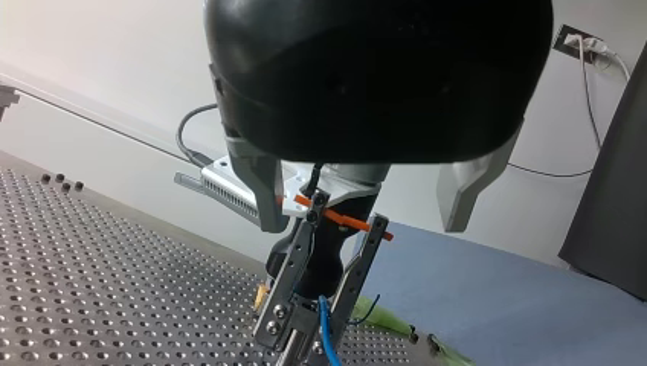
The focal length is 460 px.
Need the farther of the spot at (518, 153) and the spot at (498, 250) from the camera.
spot at (518, 153)
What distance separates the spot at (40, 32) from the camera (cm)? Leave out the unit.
131.8
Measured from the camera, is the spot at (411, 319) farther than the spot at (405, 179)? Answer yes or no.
no
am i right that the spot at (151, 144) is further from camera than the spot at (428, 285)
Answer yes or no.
yes
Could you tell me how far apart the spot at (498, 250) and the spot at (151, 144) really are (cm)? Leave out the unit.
86.5
